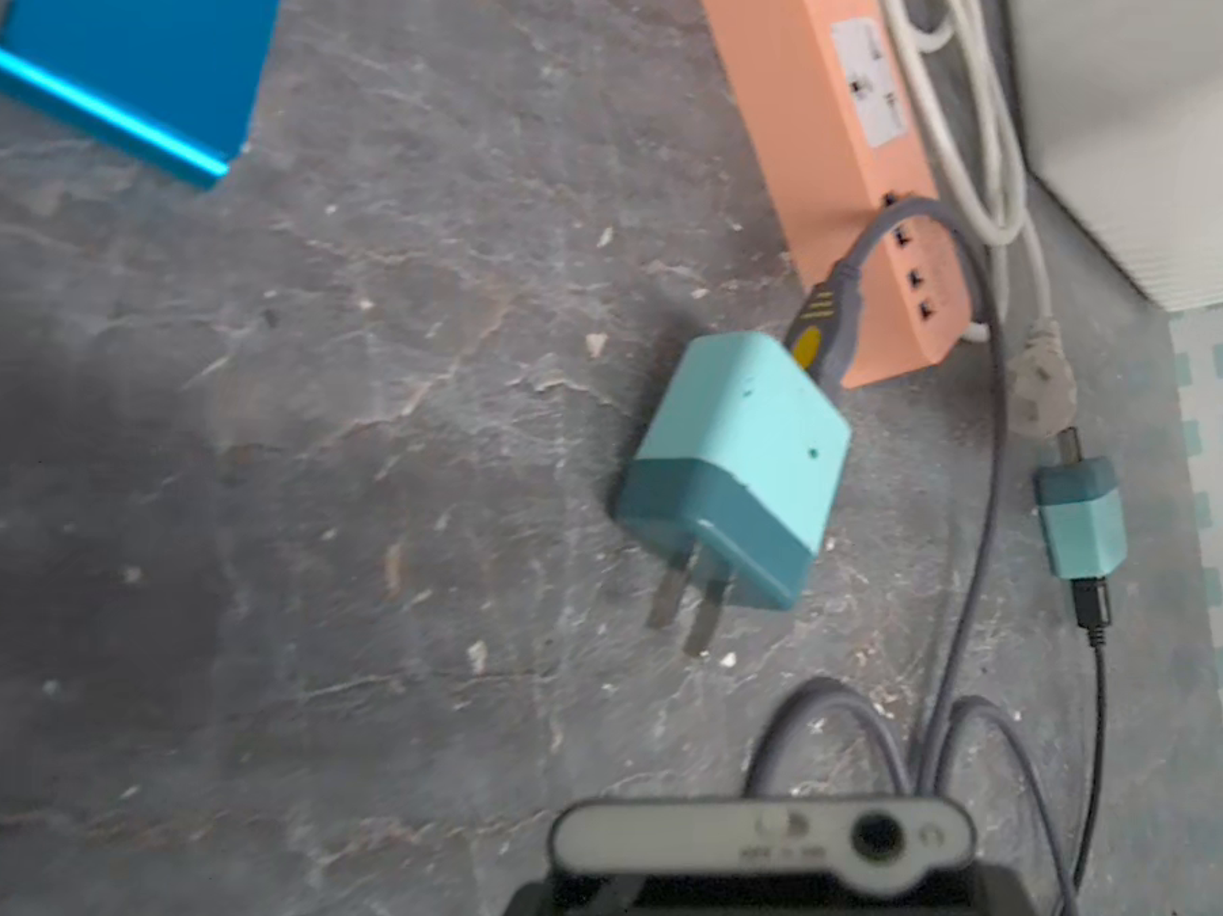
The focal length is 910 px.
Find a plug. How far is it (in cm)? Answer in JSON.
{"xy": [724, 504], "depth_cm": 18.1}
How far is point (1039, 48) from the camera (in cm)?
48.9
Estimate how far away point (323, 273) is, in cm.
14.5
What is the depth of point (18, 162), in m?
0.113
